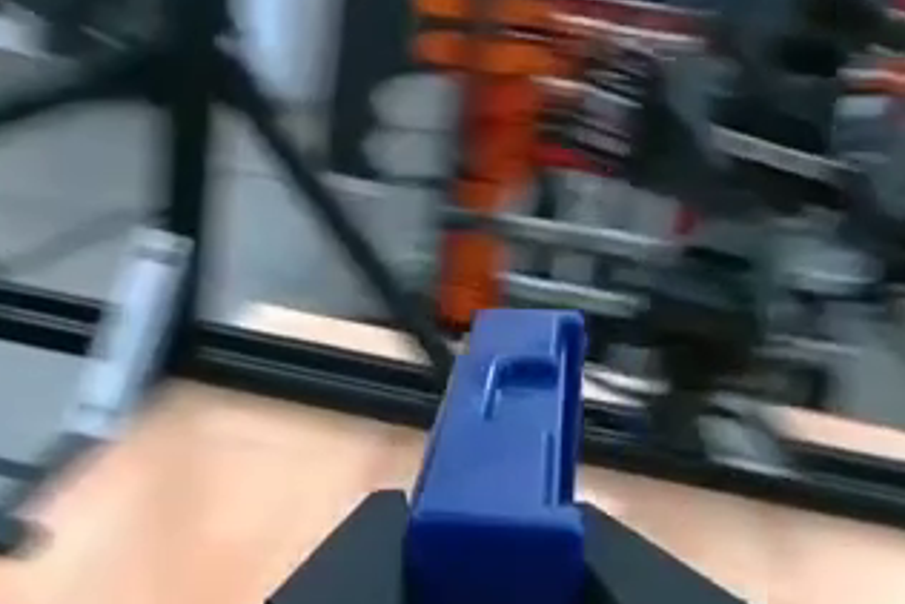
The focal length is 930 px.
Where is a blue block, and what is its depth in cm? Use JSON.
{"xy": [496, 539], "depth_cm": 8.2}
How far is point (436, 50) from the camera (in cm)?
248.3
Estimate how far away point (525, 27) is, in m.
2.32
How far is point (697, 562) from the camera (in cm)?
53.6
